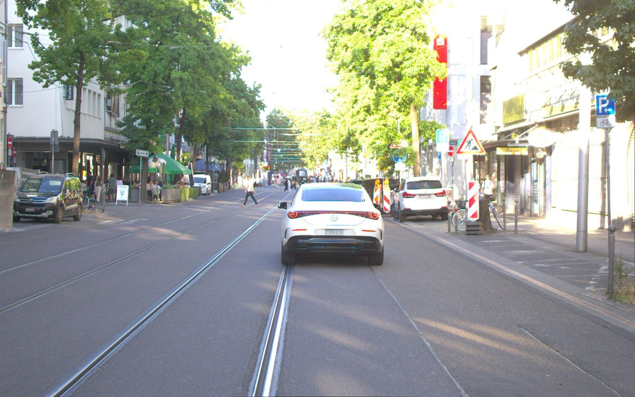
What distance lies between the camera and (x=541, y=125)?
45002mm

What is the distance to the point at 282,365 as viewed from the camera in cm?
926

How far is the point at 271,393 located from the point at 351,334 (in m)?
2.88

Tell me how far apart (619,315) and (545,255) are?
10.0m

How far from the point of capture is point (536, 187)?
152 ft

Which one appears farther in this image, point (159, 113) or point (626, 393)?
point (159, 113)

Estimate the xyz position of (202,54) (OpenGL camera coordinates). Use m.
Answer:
(-6.58, 8.12, -65.93)

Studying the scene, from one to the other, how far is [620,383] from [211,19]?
62626mm

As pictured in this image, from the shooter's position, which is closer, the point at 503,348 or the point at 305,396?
the point at 305,396

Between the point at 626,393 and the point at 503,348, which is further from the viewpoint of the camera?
the point at 503,348

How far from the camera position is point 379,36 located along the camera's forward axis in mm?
52782

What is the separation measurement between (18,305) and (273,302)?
3063 mm

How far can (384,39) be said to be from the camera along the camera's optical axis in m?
50.6

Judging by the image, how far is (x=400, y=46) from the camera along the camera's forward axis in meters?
49.2

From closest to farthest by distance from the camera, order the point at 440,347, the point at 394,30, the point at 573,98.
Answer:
1. the point at 440,347
2. the point at 573,98
3. the point at 394,30

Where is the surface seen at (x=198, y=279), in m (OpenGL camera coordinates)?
(-1.75, -1.26, -17.00)

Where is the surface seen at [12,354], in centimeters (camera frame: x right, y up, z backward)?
(-260, -136, -973)

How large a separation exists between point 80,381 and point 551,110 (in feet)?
113

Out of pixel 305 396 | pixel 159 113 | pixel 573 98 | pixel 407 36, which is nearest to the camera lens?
pixel 305 396

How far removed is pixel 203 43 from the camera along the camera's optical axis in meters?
68.4

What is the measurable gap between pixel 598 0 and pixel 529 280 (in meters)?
4.98

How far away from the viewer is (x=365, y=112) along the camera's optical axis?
71.0m

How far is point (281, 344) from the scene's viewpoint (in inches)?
410
